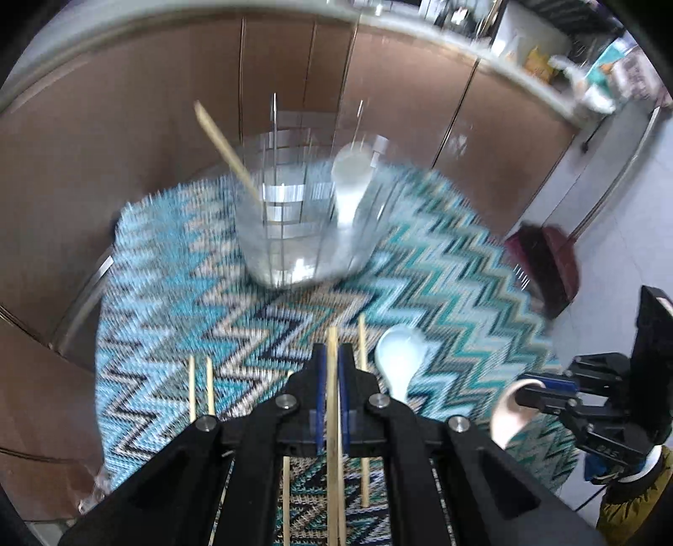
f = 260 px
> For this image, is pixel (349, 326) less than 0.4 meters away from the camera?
Yes.
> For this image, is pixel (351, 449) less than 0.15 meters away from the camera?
Yes.
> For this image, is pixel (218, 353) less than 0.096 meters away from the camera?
No.
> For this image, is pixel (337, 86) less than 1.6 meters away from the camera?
Yes.
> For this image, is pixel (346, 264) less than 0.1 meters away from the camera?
No.
